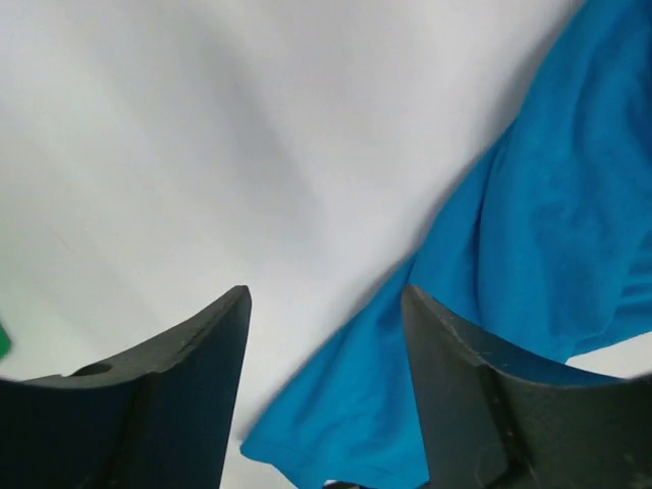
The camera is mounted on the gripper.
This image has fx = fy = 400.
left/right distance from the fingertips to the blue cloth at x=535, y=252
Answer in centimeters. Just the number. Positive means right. 12.5
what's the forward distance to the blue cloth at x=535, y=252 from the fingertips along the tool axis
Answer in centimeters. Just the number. 6.7
